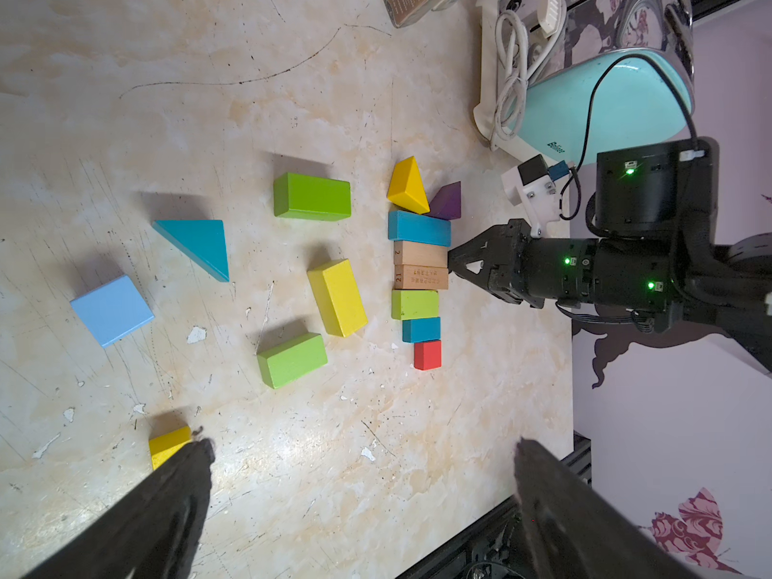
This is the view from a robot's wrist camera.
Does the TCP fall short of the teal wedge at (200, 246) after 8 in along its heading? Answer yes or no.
no
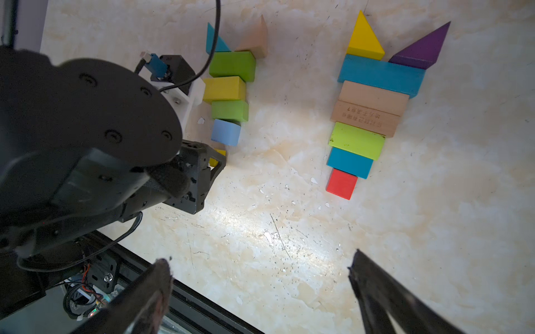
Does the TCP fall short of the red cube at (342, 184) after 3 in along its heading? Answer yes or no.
yes
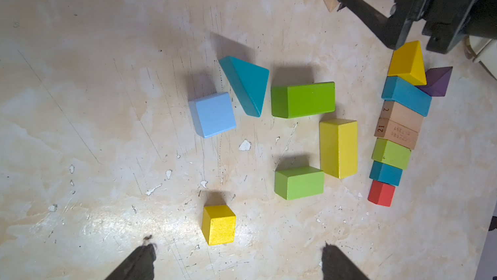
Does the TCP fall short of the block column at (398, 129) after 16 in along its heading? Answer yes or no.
no
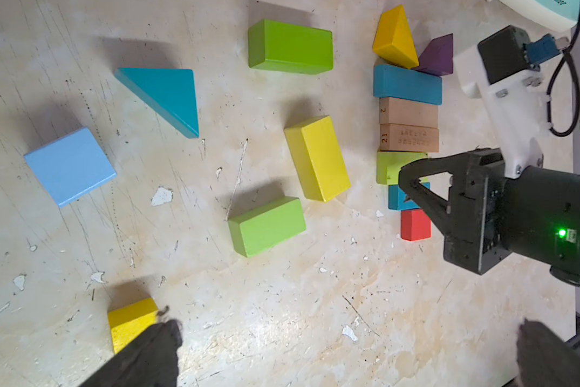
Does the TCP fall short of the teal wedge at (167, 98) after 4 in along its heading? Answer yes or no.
yes
